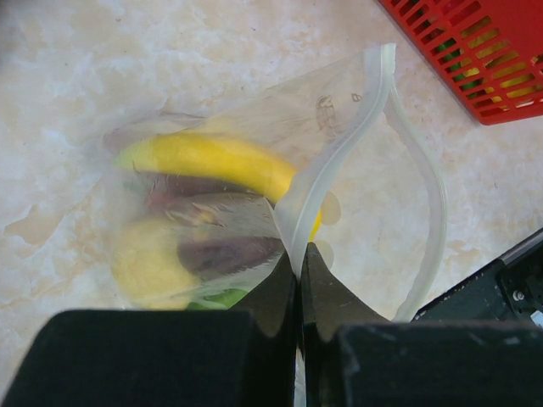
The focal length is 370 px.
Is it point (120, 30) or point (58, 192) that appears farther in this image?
point (120, 30)

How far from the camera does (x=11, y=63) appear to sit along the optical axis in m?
0.328

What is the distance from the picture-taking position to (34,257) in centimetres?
31.9

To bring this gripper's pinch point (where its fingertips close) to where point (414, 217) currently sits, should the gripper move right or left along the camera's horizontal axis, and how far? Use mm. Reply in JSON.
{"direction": "right", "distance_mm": 158}

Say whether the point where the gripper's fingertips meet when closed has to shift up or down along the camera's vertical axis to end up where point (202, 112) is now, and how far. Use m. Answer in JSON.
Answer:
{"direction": "up", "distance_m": 0.109}

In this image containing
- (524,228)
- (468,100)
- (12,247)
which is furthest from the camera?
(524,228)

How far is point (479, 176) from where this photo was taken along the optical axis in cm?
45.8

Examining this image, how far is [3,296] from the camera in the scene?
12.24 inches

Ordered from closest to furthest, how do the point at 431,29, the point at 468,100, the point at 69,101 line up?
the point at 69,101, the point at 431,29, the point at 468,100

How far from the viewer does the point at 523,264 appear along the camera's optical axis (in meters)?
0.450

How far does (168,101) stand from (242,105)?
0.071m

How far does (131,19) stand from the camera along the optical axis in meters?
0.358

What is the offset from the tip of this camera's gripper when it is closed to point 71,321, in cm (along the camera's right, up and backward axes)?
(-3.1, 0.8, 11.4)

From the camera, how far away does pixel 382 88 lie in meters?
0.154

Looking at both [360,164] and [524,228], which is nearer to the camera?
[360,164]

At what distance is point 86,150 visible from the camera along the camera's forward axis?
0.337 meters

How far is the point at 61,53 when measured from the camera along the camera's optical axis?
34.0 centimetres

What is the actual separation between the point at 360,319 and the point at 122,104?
1.098ft

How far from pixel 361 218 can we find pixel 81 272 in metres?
0.278

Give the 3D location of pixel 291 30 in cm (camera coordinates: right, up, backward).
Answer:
(2.3, 19.1, -40.3)

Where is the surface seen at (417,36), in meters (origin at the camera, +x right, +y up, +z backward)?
(0.175, 0.199, -0.421)

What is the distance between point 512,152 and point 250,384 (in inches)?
22.08

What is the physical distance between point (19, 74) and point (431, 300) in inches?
18.59

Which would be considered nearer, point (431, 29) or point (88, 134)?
point (88, 134)

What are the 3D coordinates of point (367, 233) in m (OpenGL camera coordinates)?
(0.109, -0.034, -0.405)

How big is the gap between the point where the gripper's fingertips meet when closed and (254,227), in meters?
0.123

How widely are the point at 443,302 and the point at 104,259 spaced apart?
36.9cm
